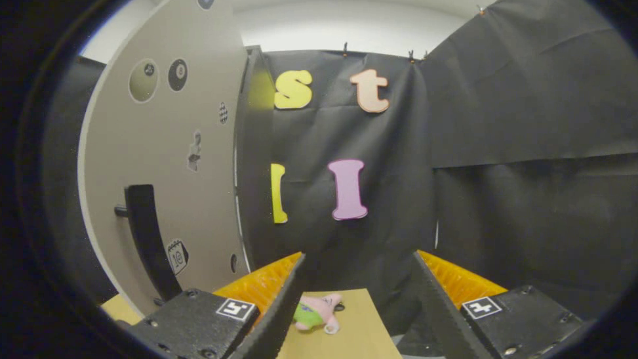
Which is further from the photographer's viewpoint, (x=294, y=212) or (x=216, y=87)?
(x=294, y=212)

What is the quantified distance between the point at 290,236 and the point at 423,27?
1.61 metres

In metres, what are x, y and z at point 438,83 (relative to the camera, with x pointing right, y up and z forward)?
(0.519, 0.504, 0.770)

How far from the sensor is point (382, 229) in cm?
92.7

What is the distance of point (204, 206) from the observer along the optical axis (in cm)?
30.9

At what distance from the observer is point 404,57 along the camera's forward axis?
90.4cm

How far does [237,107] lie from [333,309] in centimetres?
75.4

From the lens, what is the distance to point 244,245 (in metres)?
0.43

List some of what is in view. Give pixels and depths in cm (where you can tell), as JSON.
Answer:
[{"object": "small pink-and-green plush toy", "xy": [320, 313], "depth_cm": 56.2}, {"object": "black vertical bar handle", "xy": [149, 239]}, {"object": "tall beige cabinet door", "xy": [158, 157]}, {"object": "light wooden tabletop", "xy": [341, 353]}]

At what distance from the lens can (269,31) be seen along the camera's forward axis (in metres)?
1.00

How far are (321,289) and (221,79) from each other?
3.417 ft

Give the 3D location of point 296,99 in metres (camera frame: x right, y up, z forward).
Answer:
(-0.117, 0.430, 0.950)

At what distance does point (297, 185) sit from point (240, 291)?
2.803 ft

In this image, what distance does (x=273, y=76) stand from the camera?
37.26 inches

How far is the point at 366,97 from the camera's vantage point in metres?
0.92

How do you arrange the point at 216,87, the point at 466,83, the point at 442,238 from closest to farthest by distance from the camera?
the point at 216,87 < the point at 466,83 < the point at 442,238

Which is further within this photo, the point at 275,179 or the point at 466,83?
the point at 275,179

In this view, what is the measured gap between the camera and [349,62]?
0.93m
